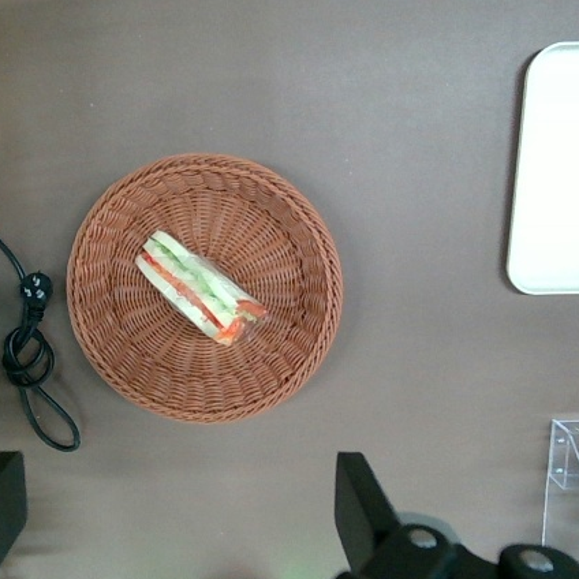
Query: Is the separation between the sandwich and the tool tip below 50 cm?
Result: Yep
